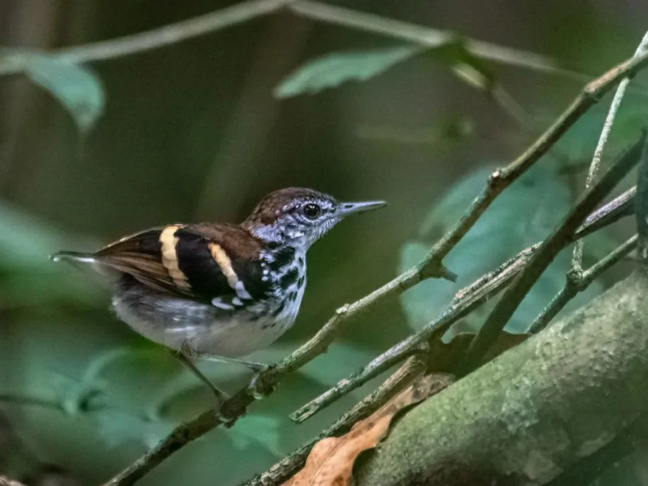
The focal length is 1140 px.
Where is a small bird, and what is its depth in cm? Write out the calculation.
Position in the image: (220, 276)
Endpoints: (117, 314), (383, 204)
Size in pixels = √((383 − 117)² + (314 − 204)²) = 288 px
Physical size ≈ 8.5 cm
Depth = focal length × physical size ÷ size in pixels = 1140 × 8.5 ÷ 288 = 33.6 cm
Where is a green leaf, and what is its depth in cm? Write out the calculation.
Position in the image: (380, 63)
Endpoints: (277, 87), (479, 59)
Size in pixels = √((479 − 277)² + (87 − 59)²) = 204 px
Physical size ≈ 7.0 cm
Depth = focal length × physical size ÷ size in pixels = 1140 × 7.0 ÷ 204 = 39.1 cm
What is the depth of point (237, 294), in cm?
33.1
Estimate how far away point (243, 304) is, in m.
0.331
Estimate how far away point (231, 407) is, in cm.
30.7
